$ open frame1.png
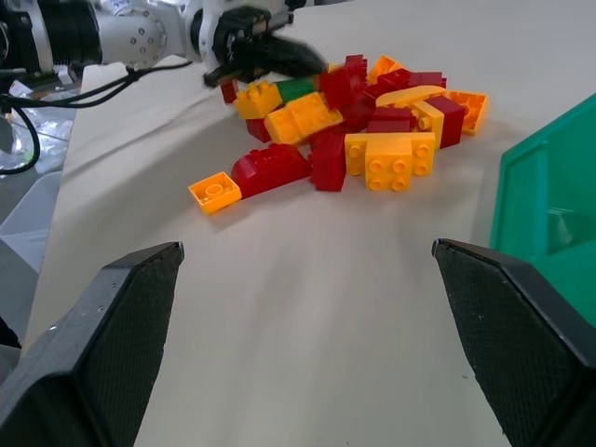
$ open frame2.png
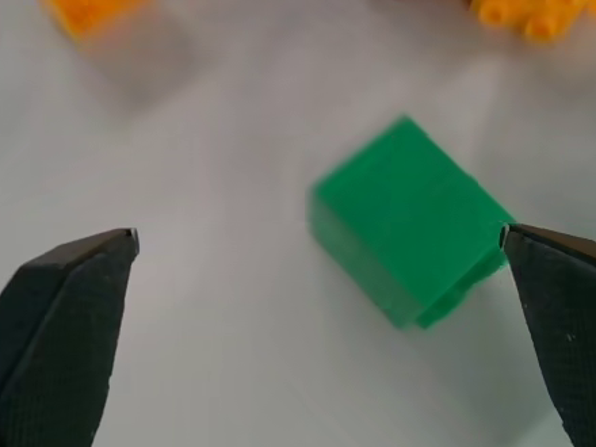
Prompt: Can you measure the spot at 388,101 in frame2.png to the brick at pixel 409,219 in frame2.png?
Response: About 2.3 inches

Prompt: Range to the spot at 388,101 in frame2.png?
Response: About 6.6 inches

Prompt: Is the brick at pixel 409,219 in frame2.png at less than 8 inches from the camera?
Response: Yes

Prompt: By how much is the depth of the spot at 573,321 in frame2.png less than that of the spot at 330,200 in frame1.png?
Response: 7.4 inches

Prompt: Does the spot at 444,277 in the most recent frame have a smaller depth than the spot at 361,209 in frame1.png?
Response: Yes

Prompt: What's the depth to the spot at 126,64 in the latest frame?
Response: About 6.8 inches

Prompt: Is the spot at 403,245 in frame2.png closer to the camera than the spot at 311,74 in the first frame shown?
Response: Yes

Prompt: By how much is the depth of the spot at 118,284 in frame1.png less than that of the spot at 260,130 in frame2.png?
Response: 3.7 inches

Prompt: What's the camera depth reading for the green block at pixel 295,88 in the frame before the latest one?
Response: About 13.4 inches

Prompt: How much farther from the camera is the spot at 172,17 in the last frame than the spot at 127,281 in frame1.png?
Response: 4.2 inches

